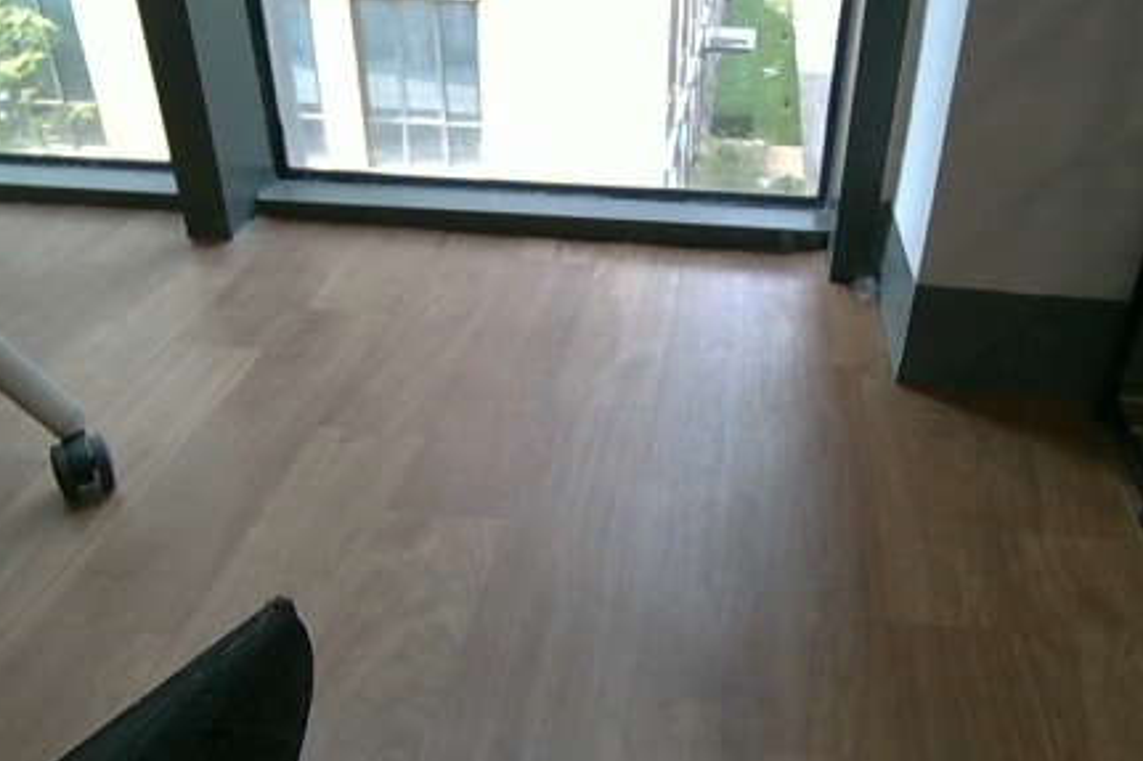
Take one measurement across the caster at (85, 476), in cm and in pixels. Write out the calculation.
Physical size: about 6.0 cm
Edge pixels: (72, 435), (94, 500)
Size in pixels = sqrt((94 - 72)^2 + (500 - 435)^2) = 69 px
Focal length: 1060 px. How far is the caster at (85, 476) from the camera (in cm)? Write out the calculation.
Distance = focal length * physical size / size in pixels = 1060 * 6.0 / 69 = 92.2 cm
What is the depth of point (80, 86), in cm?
164.2
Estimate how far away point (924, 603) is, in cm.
80.5
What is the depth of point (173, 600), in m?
0.805
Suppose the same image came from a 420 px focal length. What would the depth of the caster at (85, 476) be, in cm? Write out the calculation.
Distance = focal length * physical size / size in pixels = 420 * 6.0 / 69 = 36.5 cm
